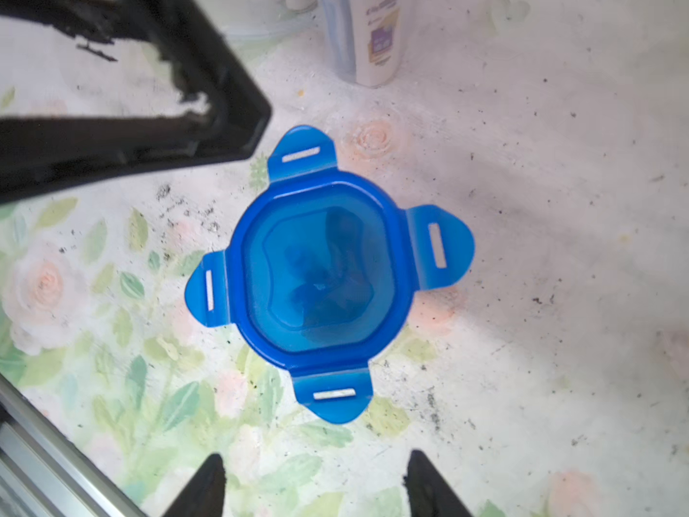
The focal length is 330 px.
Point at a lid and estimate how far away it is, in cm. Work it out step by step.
Position in the image: (320, 272)
Endpoints: (270, 362), (383, 191)
Apparent size = √((383 − 270)² + (362 − 191)²) = 205 px
Physical size ≈ 8.3 cm
Distance = focal length × physical size / apparent size = 330 × 8.3 / 205 = 13.4 cm
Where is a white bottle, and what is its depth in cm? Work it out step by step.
Position in the image: (375, 24)
Endpoints: (326, 31), (409, 31)
Apparent size = 409 − 326 = 83 px
Physical size ≈ 6.9 cm
Distance = focal length × physical size / apparent size = 330 × 6.9 / 83 = 27.4 cm
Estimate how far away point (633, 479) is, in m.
0.229
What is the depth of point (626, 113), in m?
0.261
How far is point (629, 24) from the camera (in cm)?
27.0
